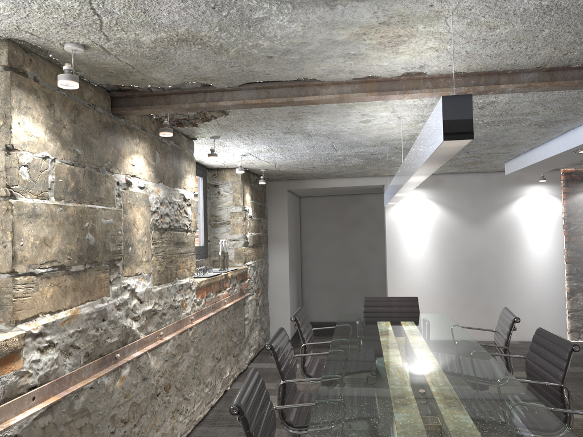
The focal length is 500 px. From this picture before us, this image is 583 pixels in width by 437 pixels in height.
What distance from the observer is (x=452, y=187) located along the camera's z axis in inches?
256

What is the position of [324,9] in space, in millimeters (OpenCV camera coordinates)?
(109, -693, 1676)

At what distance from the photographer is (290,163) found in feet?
17.3

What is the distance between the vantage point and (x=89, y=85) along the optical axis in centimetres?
239

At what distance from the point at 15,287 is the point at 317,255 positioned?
642 cm

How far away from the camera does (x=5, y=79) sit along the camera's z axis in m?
1.84

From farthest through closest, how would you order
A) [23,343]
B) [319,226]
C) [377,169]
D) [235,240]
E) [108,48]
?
[319,226], [377,169], [235,240], [108,48], [23,343]

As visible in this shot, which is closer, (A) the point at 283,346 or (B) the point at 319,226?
(A) the point at 283,346

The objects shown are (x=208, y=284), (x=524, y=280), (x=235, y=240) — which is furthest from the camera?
(x=524, y=280)

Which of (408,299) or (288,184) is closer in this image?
(408,299)

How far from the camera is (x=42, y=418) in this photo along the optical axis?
196cm

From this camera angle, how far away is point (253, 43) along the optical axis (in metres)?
1.95

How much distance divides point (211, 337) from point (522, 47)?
3.12 m

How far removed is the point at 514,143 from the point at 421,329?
190 centimetres

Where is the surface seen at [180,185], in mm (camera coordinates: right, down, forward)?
(-780, -235, 3558)

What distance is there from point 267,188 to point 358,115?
373 cm

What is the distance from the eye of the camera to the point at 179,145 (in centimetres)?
355

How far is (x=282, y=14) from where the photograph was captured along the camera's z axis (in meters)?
1.71

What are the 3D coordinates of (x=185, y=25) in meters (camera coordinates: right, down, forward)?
(-0.38, -0.68, 1.78)

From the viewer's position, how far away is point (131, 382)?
8.93ft

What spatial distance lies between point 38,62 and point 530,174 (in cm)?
595

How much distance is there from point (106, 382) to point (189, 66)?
155cm
